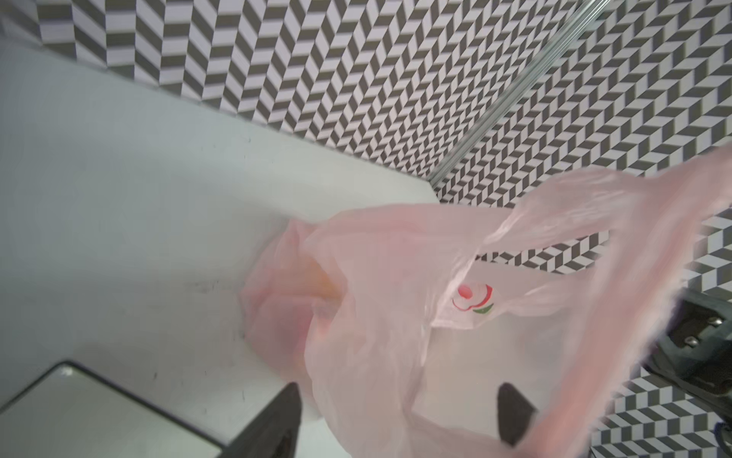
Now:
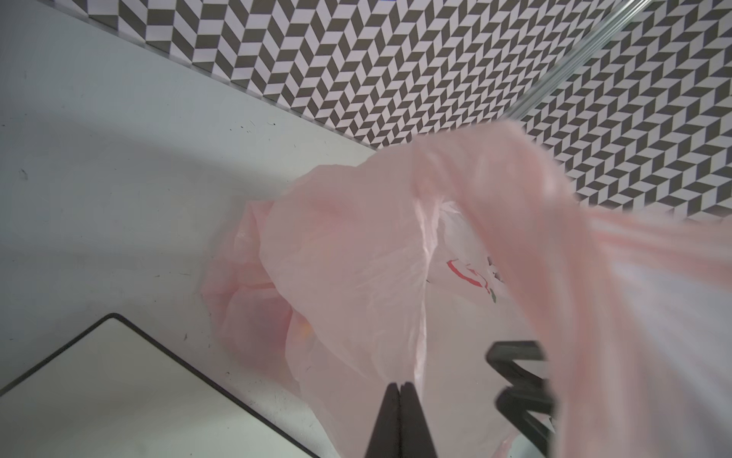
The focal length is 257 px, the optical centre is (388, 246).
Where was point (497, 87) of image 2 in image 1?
[477, 86]
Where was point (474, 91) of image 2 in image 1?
[460, 95]
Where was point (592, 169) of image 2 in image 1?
[578, 165]
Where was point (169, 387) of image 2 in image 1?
[131, 438]
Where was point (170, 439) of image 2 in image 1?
out of view
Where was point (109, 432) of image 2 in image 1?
out of view
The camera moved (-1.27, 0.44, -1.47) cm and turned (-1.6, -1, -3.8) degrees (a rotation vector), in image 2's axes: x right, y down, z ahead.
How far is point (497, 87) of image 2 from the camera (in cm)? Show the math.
In image 1: (477, 86)
Lens distortion: small, but non-square pixels can throw off triangulation
Estimated depth ≈ 60.9 cm
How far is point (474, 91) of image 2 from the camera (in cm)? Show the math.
In image 1: (460, 95)
Lens distortion: small, but non-square pixels can throw off triangulation
Estimated depth ≈ 59.5 cm
